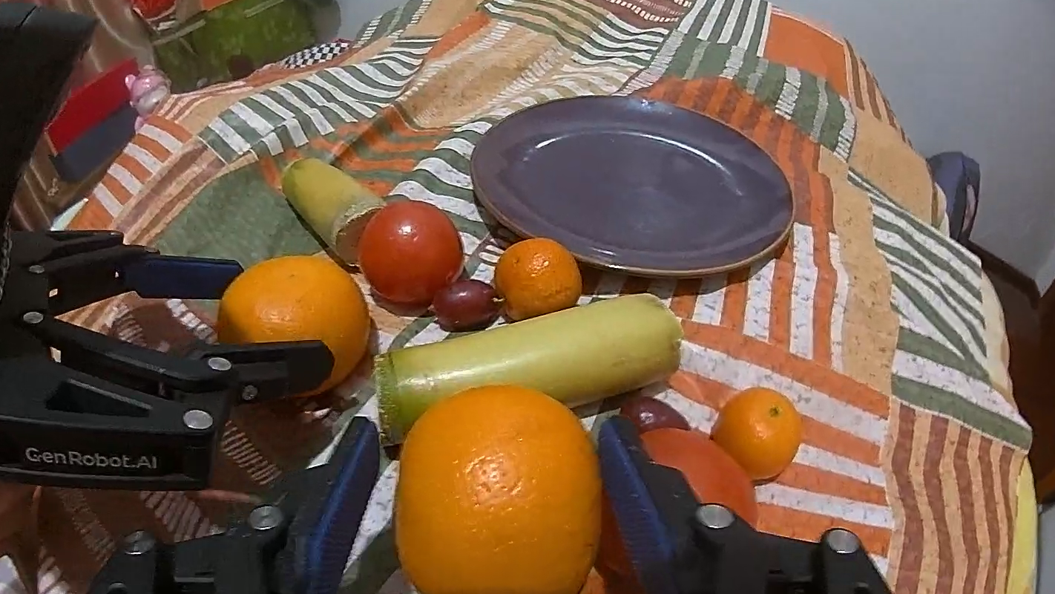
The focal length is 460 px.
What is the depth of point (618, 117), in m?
0.293
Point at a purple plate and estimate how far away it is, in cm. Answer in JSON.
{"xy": [653, 188], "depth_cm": 25.1}
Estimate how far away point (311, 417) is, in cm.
16.4
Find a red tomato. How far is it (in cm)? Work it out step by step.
Position in the image: (409, 249)
Edges: (372, 287), (447, 216)
Size in pixels = sqrt((447 - 372)^2 + (287 - 216)^2) = 103 px
Actual size: about 4.5 cm
Depth = focal length * actual size / size in pixels = 460 * 4.5 / 103 = 20.1 cm
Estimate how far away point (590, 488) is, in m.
0.103
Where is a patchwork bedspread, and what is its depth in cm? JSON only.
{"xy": [871, 322], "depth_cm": 16.7}
